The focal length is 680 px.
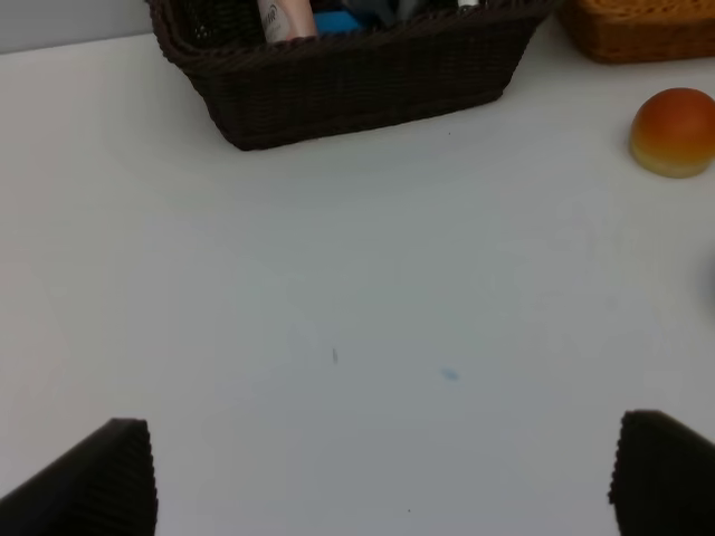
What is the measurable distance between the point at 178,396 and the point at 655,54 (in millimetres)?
483

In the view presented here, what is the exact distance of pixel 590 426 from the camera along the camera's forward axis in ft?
1.342

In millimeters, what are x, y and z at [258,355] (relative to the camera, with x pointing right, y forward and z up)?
(-67, 433, -53)

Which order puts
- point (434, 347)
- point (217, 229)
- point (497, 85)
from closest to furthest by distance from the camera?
point (434, 347) < point (217, 229) < point (497, 85)

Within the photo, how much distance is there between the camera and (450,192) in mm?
520

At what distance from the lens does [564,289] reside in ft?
1.534

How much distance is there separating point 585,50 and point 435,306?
30.6cm

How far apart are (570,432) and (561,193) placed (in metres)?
0.196

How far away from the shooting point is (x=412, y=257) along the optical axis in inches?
19.00

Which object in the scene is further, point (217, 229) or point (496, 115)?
point (496, 115)

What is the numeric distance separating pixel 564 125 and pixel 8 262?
17.27 inches

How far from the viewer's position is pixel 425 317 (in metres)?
0.453

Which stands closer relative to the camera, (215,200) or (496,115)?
(215,200)

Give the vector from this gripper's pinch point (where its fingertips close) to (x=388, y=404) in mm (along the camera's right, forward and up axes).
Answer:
(12, 291, -51)

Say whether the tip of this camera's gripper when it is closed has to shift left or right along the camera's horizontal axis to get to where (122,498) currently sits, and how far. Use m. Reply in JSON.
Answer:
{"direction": "left", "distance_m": 0.042}

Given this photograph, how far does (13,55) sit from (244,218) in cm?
29.0

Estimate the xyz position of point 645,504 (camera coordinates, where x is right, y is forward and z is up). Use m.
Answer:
(0.046, 0.111, -0.037)

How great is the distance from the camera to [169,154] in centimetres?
53.7

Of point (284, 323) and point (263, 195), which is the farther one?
point (263, 195)

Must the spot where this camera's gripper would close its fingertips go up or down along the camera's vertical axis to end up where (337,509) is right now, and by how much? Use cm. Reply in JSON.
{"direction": "down", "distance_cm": 10.1}

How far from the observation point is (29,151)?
0.536 m

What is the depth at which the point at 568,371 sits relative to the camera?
0.430m

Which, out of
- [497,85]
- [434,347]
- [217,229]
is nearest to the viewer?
[434,347]

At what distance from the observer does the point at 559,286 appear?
1.540ft

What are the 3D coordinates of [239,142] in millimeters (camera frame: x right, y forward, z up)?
(-97, 530, 102)

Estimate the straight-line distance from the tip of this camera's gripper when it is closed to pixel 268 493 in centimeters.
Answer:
28.1

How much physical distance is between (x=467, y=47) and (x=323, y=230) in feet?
0.574
